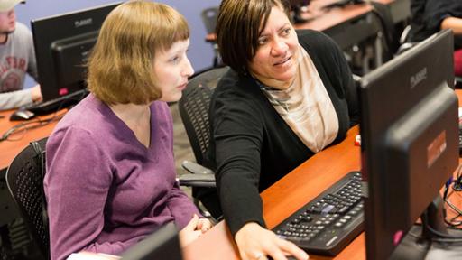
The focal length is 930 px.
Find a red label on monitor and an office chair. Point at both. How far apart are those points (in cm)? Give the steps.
Red label on monitor: at (436, 148), depth: about 221.9 cm
Office chair: at (199, 132), depth: about 333.7 cm
Difference in the image plane: about 60.4 cm
Depth difference = 333.7 - 221.9 = 111.8 cm
Distance = sqrt(difference in the image plane^2 + depth difference^2) = sqrt(60.4^2 + 111.8^2) = 127.1 cm
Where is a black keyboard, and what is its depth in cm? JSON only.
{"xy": [328, 218], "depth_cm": 254.9}
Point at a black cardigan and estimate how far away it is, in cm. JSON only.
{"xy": [266, 132], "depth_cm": 301.4}
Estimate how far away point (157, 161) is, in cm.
285.6
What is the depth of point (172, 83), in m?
2.77
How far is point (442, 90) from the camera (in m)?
2.26
